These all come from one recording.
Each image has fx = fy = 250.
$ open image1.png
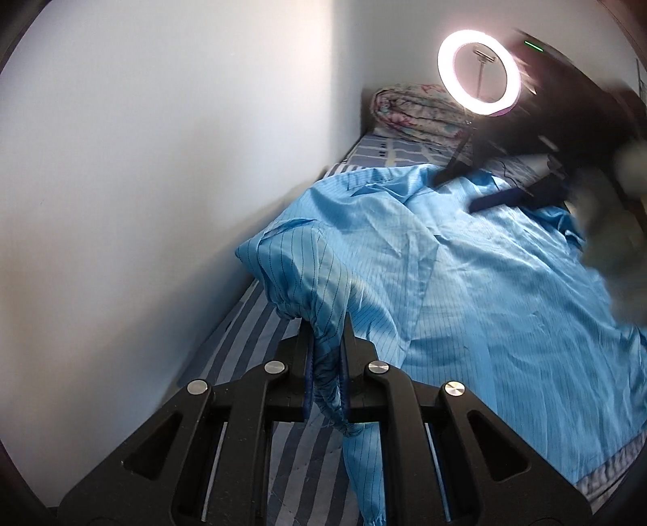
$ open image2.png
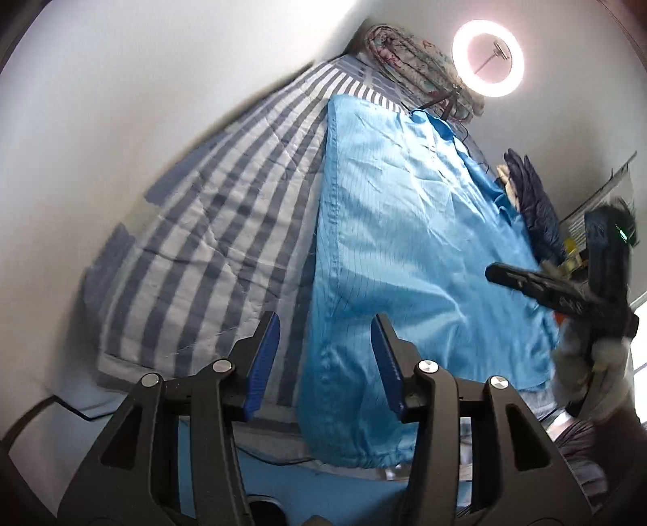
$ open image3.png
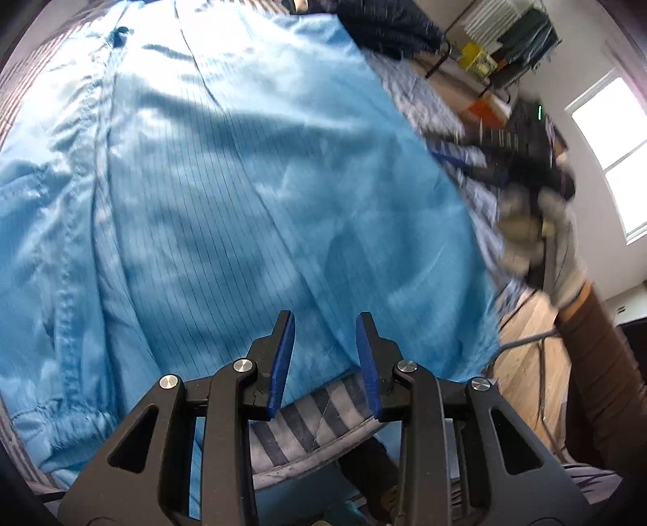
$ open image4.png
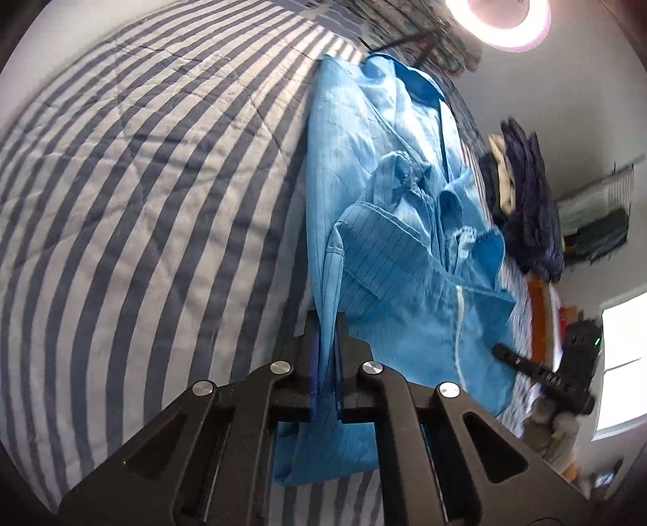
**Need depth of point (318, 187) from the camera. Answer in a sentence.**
The range from the camera to point (318, 187) is 14.6 centimeters.

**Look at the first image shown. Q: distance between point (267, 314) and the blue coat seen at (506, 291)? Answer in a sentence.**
Between point (267, 314) and the blue coat seen at (506, 291), the distance is 29.6 centimeters.

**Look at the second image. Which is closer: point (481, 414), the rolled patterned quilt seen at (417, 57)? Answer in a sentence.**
The nearer to the camera, of point (481, 414) and the rolled patterned quilt seen at (417, 57), is point (481, 414).

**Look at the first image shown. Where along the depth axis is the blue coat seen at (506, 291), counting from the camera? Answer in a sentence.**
From the lens, the blue coat seen at (506, 291) is about 25.8 centimeters away.

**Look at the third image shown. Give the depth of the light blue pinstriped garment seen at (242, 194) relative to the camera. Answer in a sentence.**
The light blue pinstriped garment seen at (242, 194) is at a depth of 15.9 centimeters.

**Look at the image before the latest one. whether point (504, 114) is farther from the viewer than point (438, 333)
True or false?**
true

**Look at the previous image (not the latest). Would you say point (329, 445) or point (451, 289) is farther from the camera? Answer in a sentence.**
In terms of distance to the camera, between point (329, 445) and point (451, 289) the larger belongs to point (451, 289).

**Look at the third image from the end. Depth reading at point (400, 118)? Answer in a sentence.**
The picture puts point (400, 118) at a depth of 52.5 centimeters.

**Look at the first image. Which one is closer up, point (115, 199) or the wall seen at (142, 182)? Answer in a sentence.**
Of point (115, 199) and the wall seen at (142, 182), nearest the camera position is point (115, 199).

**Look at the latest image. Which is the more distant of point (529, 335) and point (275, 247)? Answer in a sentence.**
Comparing point (275, 247) and point (529, 335), the more distant object is point (529, 335).

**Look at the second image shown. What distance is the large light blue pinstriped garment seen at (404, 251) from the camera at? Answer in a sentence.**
The large light blue pinstriped garment seen at (404, 251) appears at a camera distance of 24.9 centimeters.

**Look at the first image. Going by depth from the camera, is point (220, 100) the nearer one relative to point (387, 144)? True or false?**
true

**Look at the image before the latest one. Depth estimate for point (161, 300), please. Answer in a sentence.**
The distance between the camera and point (161, 300) comes out to 11.8 centimeters.

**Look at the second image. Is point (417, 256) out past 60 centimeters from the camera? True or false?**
false

